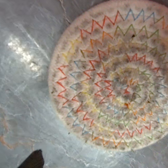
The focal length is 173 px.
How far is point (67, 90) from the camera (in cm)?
11.7
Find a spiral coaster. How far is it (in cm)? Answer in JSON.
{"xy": [122, 74], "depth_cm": 11.8}
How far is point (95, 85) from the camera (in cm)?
11.9
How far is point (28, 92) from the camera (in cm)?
12.1
